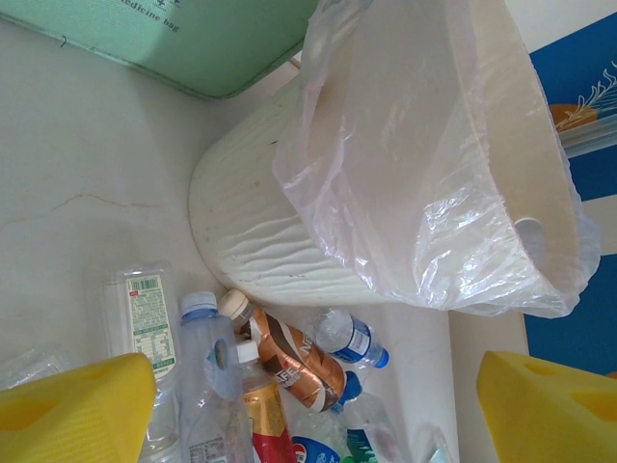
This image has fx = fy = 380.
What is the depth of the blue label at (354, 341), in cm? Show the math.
True span: about 5.2 cm
Edges: (345, 361), (364, 323)
Apparent span = sqrt((364 - 345)^2 + (361 - 323)^2) = 42 px
Depth = focal length * true span / apparent span = 380 * 5.2 / 42 = 47.0 cm
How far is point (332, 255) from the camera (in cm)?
23.9
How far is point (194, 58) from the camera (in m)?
0.366
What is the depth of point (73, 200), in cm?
32.1
